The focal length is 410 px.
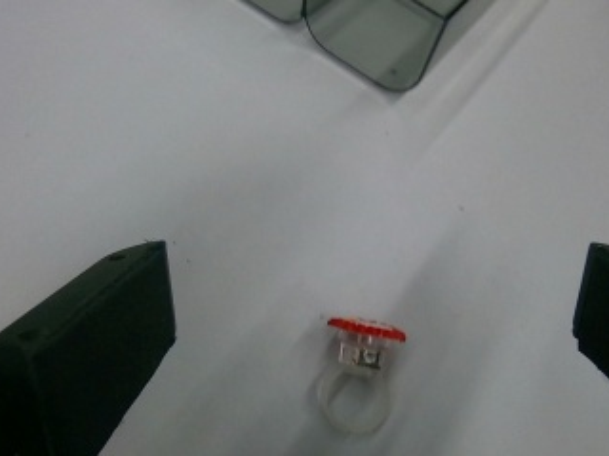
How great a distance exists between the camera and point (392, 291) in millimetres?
149

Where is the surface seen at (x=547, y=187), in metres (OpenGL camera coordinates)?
(0.107, 0.018, -0.174)

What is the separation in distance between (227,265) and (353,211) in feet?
0.169

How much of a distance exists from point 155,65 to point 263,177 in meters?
0.071

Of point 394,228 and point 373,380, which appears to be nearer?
point 373,380

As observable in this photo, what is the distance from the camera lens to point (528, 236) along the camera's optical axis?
0.163m

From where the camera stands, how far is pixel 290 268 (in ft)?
0.489

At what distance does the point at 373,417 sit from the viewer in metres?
0.130

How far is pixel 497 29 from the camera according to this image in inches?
8.52

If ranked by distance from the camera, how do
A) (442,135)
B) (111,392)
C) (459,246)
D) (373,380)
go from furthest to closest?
(442,135) → (459,246) → (373,380) → (111,392)

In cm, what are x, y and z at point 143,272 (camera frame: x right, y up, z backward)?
(-3.0, -0.8, -8.0)

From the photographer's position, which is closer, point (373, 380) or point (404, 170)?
point (373, 380)

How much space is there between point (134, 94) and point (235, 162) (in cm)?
5.2

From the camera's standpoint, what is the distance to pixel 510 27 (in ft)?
0.716

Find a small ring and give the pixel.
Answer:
(364,371)

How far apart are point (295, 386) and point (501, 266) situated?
0.091 metres

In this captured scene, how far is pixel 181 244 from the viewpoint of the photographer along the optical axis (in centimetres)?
14.9

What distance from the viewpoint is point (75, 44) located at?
0.596ft
